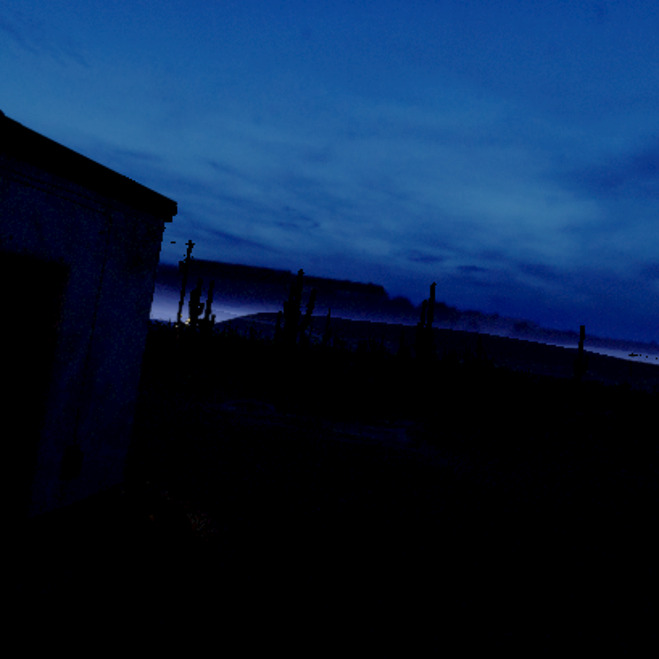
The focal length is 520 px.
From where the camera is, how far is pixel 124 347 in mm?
5948

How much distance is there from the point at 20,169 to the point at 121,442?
128 inches

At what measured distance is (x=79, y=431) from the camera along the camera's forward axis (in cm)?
546

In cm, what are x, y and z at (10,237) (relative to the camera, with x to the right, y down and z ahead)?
(-267, -77, 430)

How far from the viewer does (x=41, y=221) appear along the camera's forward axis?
15.0 ft

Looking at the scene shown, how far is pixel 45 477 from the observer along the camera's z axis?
512 cm

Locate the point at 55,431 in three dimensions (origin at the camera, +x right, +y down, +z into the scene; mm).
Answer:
(-2656, 972, 5142)

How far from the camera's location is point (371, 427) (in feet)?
69.1

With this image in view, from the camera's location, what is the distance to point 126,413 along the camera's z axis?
20.2 ft

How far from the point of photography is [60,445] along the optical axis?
5.23m

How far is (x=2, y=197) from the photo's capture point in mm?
4157

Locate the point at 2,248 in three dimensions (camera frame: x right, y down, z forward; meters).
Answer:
(-2.70, -0.67, 4.24)

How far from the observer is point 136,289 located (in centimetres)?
598
